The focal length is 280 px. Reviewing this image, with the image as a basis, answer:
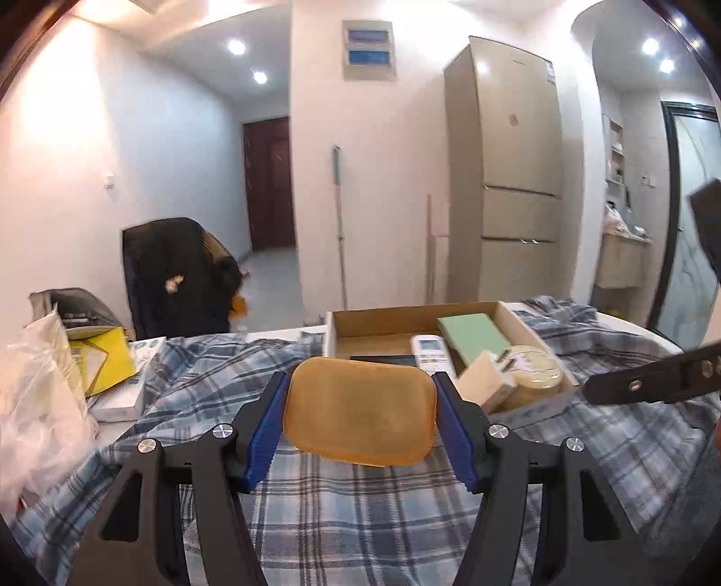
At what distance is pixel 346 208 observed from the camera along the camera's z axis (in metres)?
1.570

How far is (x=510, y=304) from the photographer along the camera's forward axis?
47.2 cm

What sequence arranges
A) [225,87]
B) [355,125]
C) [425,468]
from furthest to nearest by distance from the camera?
[225,87] > [355,125] > [425,468]

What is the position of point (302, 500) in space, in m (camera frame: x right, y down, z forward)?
(-0.043, 0.145, 0.165)

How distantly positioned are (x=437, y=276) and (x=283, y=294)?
4.756 feet

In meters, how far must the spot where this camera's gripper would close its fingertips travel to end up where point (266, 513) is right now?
0.138

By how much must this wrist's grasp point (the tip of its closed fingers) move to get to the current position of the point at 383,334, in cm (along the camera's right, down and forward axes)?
(3.1, 0.5, 23.0)

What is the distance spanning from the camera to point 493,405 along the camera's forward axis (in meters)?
0.212

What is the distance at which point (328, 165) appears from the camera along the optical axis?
4.808 ft

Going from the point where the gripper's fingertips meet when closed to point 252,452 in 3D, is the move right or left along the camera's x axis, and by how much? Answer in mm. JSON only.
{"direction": "left", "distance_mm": 30}

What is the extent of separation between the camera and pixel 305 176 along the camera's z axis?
1480 millimetres

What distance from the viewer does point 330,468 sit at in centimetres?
19.4

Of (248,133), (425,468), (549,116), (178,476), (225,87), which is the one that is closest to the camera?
(178,476)

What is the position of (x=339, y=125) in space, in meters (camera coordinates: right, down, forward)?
(-0.124, -1.040, 1.373)

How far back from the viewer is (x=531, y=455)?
6.0cm

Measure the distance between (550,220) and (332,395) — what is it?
1.523 m

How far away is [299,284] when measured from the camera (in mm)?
2761

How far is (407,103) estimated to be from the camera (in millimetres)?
1326

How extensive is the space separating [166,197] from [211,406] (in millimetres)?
2459

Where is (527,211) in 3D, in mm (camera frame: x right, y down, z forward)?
(827, -458, 1133)

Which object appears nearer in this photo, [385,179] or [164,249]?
[164,249]

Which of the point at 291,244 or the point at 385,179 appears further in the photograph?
the point at 291,244

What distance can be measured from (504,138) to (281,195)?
11.586 ft

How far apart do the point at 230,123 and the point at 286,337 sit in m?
4.076

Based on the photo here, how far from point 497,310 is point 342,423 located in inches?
12.98

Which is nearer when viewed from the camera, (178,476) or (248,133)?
(178,476)

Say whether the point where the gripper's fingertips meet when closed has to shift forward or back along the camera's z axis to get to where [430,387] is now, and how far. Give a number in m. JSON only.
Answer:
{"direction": "back", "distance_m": 0.028}
